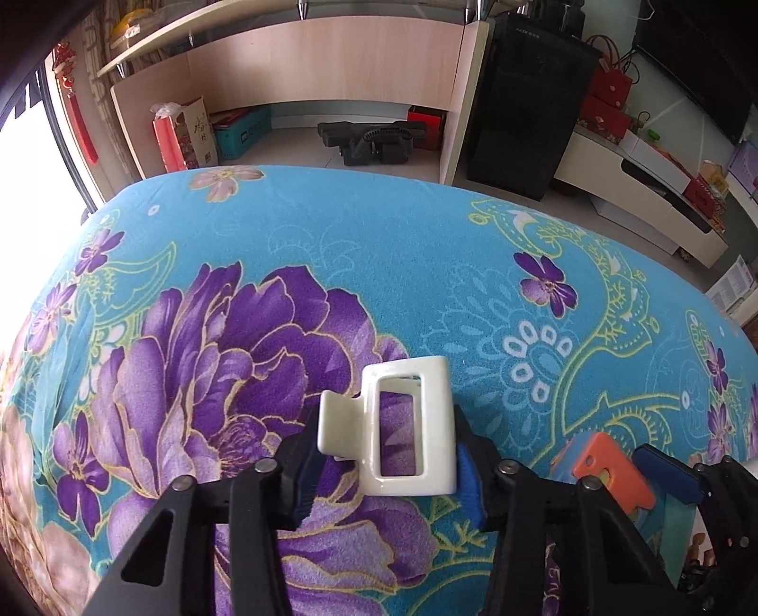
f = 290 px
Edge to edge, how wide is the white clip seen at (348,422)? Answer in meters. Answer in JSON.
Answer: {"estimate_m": 0.049}
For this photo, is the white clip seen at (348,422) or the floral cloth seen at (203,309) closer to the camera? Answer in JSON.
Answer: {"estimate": "white clip"}
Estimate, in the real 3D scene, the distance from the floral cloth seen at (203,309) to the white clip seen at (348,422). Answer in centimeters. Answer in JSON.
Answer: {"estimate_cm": 10.8}
